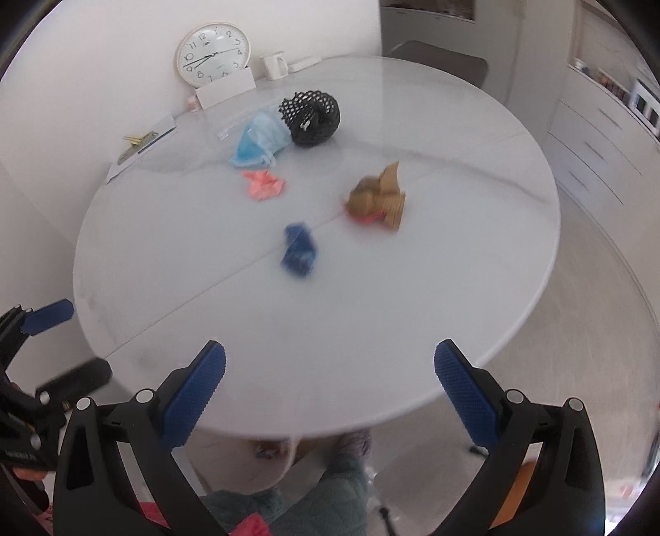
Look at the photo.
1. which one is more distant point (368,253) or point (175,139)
Point (175,139)
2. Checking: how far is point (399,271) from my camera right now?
0.277 meters
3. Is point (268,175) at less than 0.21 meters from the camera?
No
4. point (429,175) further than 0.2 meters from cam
Yes
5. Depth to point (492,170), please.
0.347 meters
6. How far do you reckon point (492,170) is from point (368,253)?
0.285 meters
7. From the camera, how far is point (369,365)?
0.232 meters
